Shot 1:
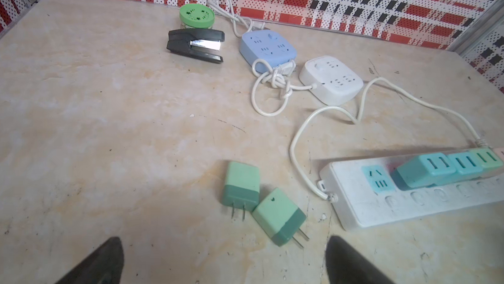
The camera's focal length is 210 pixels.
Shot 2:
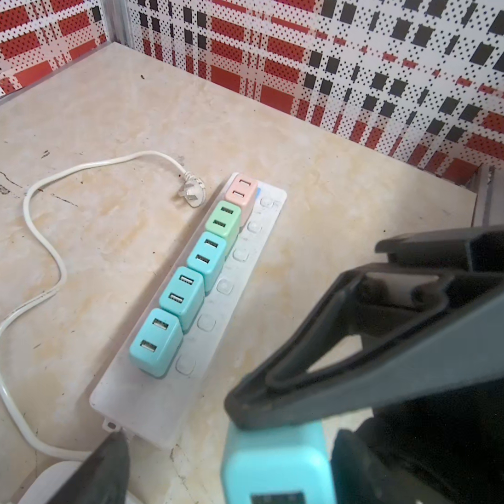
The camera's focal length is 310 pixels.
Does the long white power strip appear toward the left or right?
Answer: left
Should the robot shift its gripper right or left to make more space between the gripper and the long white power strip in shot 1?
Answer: left
